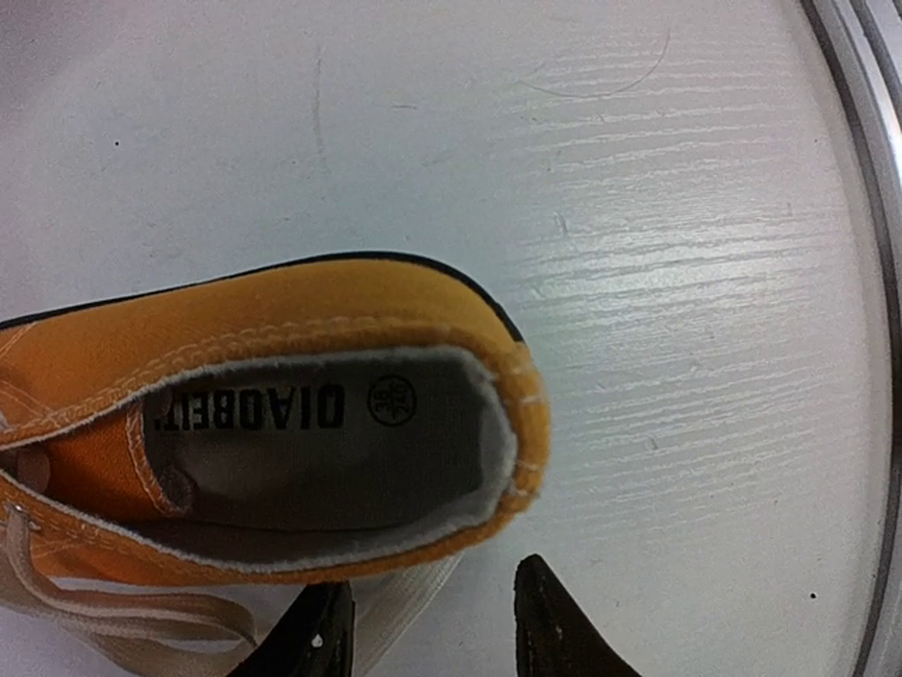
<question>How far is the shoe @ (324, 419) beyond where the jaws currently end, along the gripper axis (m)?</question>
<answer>0.021 m</answer>
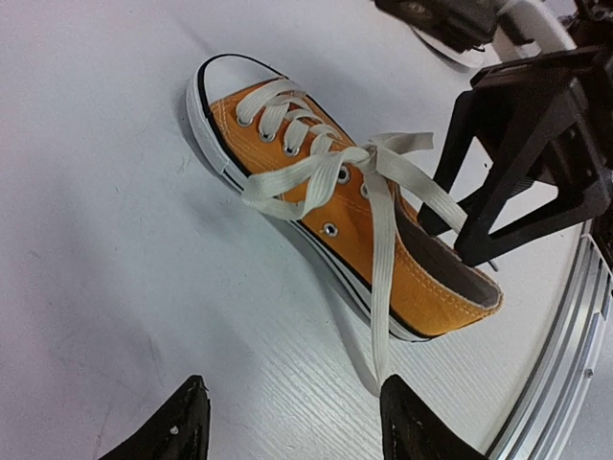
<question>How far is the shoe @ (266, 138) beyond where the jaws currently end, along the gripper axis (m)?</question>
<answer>0.128 m</answer>
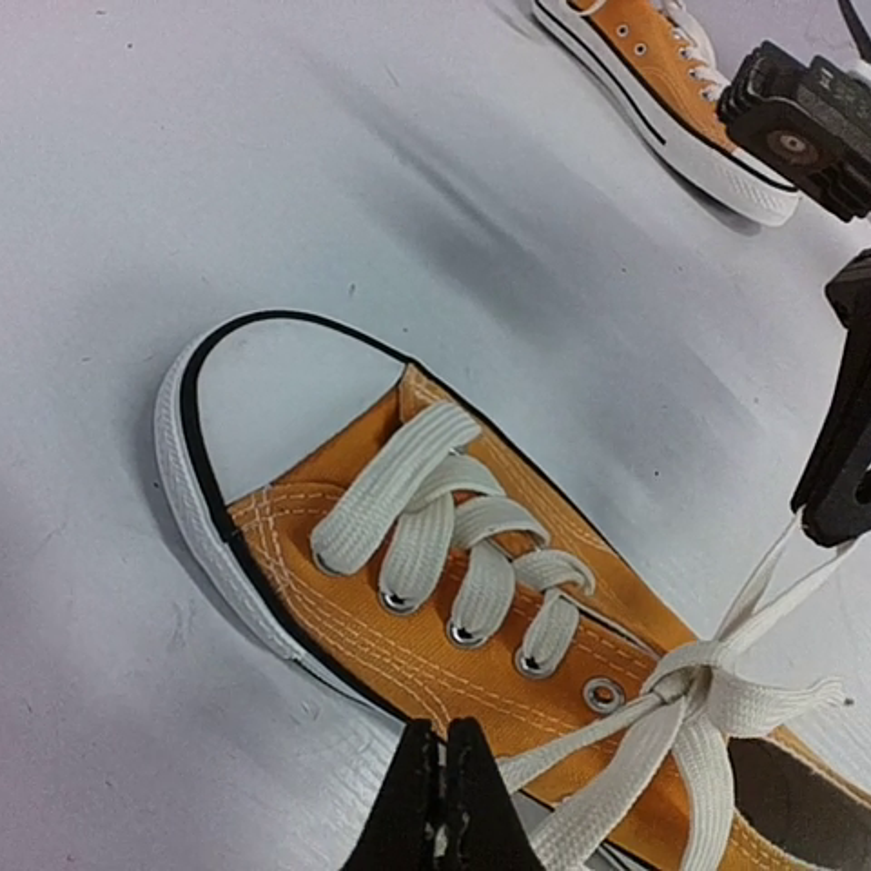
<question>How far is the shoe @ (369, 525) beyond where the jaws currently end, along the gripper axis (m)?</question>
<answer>0.040 m</answer>
